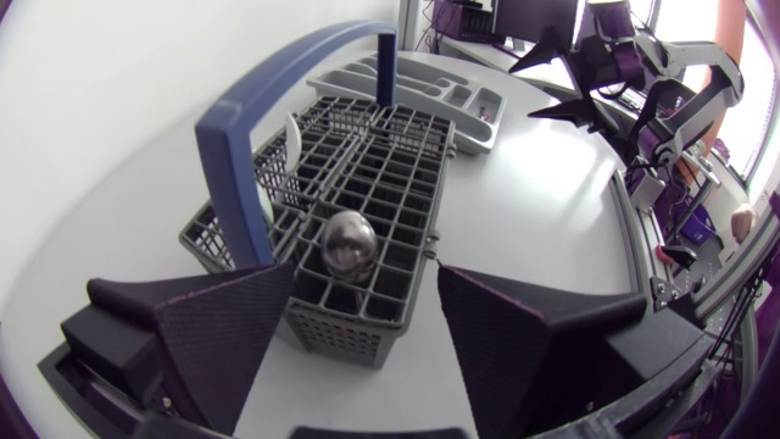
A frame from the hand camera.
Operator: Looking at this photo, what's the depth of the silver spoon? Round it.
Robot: approximately 0.12 meters
